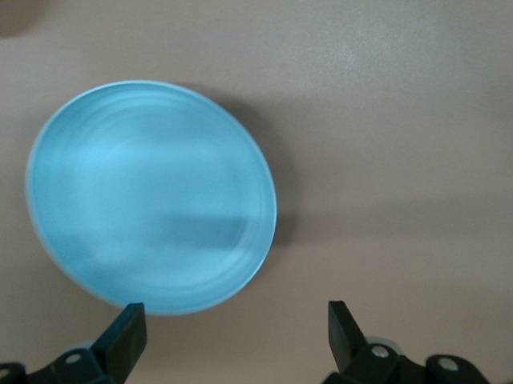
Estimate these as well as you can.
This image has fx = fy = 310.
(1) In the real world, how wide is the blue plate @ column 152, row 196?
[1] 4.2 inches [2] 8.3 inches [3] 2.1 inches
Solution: 2
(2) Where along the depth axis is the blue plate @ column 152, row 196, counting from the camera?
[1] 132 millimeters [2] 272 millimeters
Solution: 2
